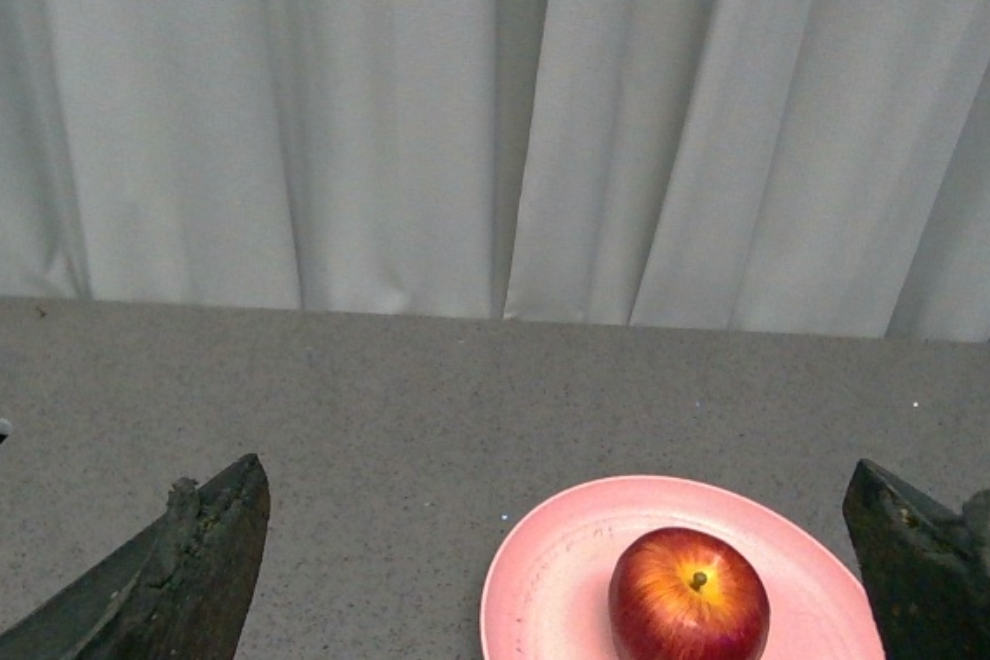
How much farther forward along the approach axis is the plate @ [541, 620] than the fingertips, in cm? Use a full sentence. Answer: The gripper's remaining advance to be level with the plate @ [541, 620] is 19.0cm.
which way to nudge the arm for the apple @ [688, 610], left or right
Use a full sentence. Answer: With the gripper as reference, the apple @ [688, 610] sits to the right.
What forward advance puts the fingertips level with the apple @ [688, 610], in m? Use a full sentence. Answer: The along-axis distance from the fingertips to the apple @ [688, 610] works out to 0.148m.
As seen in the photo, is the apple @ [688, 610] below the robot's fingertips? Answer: Yes.
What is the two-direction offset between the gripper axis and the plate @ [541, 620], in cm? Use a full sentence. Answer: The in-plane displacement from the gripper axis to the plate @ [541, 620] amounts to 2.1cm right and 26.6cm down.
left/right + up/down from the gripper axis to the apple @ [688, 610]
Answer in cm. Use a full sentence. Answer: Aligning the claw with the apple @ [688, 610] in gripper coordinates takes 8.8cm right and 20.7cm down.
